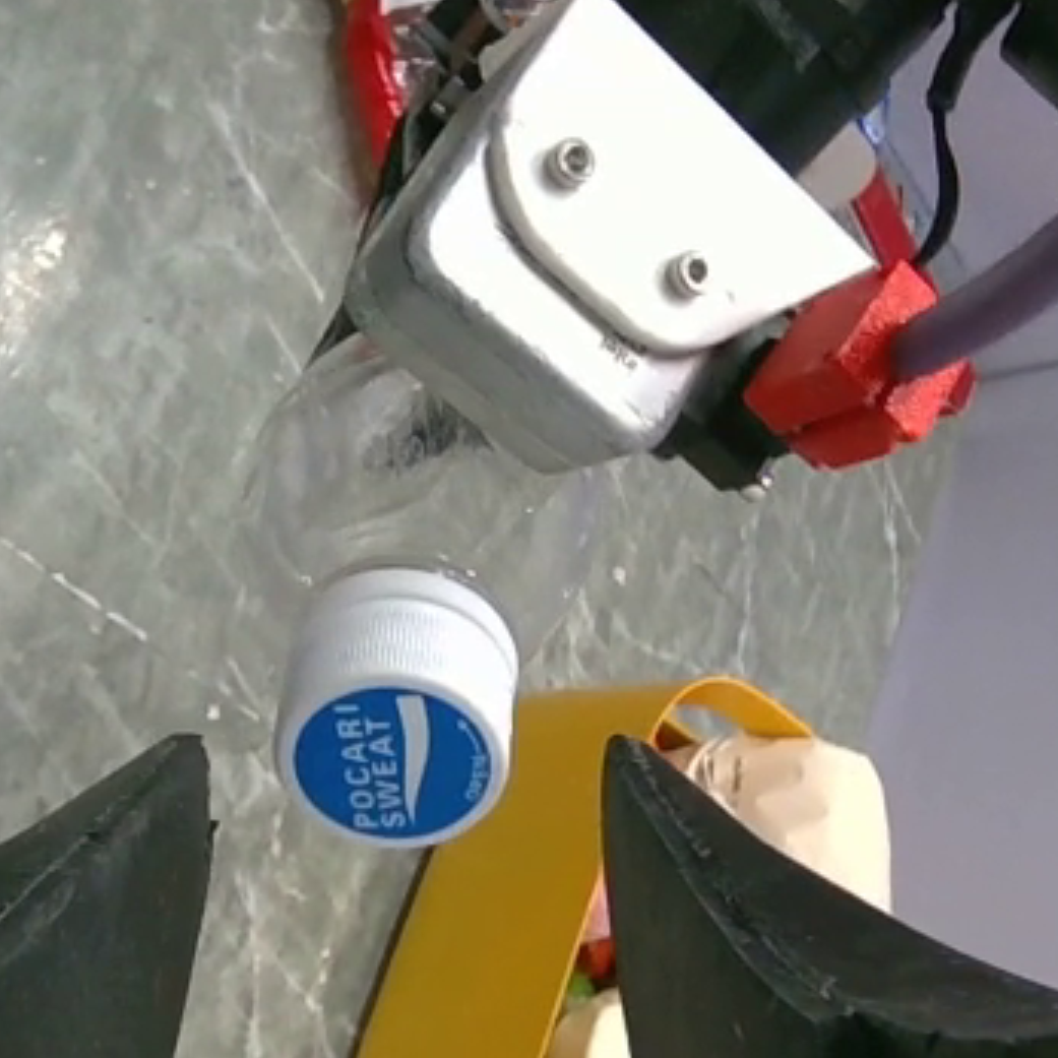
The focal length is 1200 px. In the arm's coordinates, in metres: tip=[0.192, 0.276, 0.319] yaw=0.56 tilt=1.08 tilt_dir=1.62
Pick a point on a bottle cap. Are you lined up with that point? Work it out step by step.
Bottle cap: at (397, 708)
Where the gripper would land if lowered vertically: (400, 766)
Error right in the image ≈ -0.003 m
Error up in the image ≈ 0.008 m
Image right, in the arm's axes = (cos(yaw), sin(yaw)) = (cos(0.56), sin(0.56)) = (0.847, 0.531)
Image up, in the arm's axes = (-sin(yaw), cos(yaw)) = (-0.531, 0.847)
Move = error right × image right + error up × image up = -0.003 × (0.847, 0.531) + 0.008 × (-0.531, 0.847) = (-0.007, 0.005) m
Target = tip + move = (0.192, 0.276) + (-0.007, 0.005) = (0.185, 0.281) m
Length of the move = √((-0.007)² + 0.005²) = 0.009 m
Lined up (within 0.02 m)? 0.009 < 0.02, so yes
